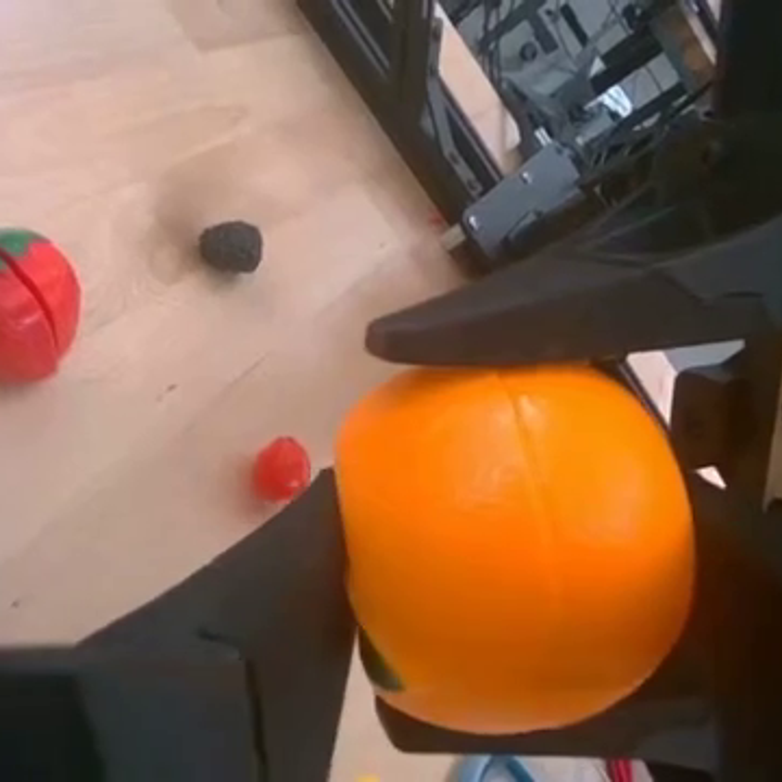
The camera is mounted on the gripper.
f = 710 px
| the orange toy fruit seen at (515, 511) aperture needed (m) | 0.04 |
